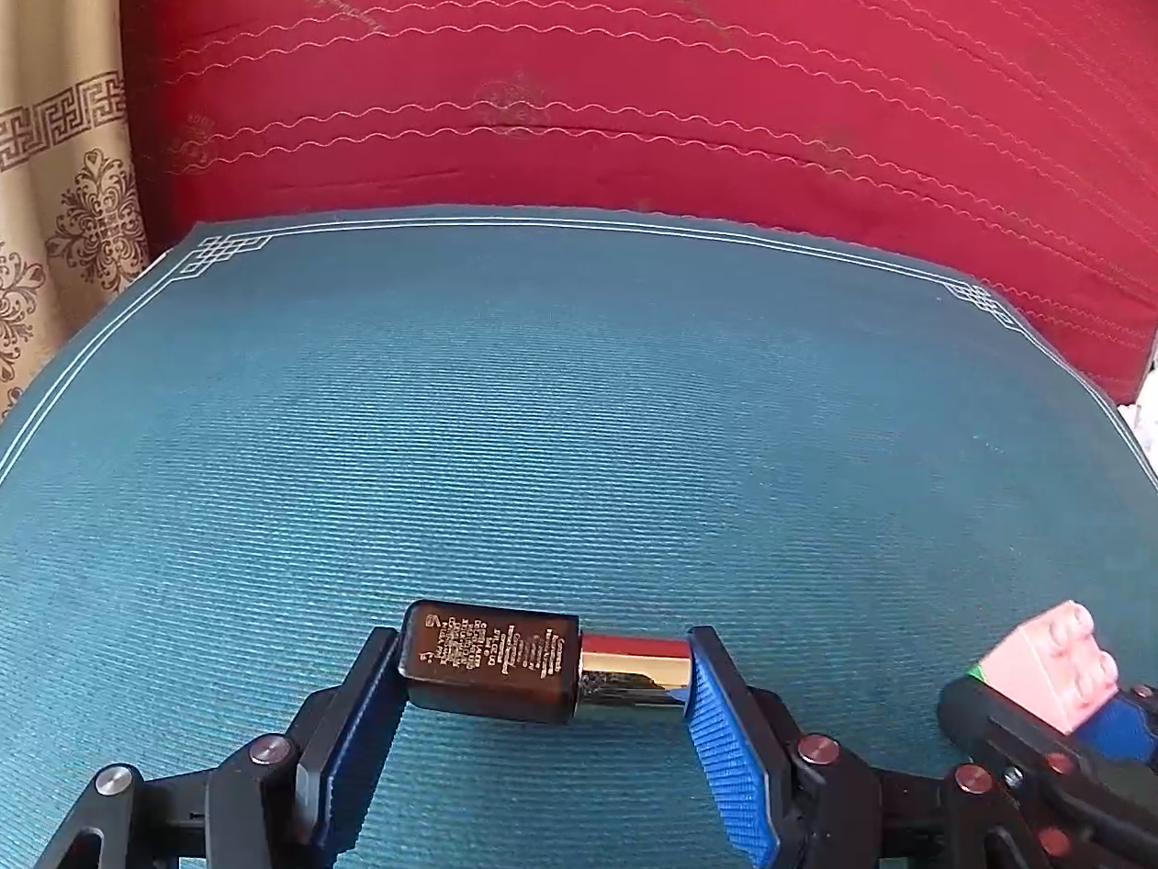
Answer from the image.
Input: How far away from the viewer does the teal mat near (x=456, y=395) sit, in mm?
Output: 229 millimetres or so.
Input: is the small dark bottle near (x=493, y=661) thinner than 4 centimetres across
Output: Yes.
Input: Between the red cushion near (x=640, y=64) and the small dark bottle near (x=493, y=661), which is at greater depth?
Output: My answer is the red cushion.
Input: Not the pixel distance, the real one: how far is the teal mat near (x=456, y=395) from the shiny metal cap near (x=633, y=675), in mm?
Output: Just about 155 millimetres.
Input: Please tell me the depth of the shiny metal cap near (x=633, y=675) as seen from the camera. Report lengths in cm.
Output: Its depth is about 10.4 centimetres.
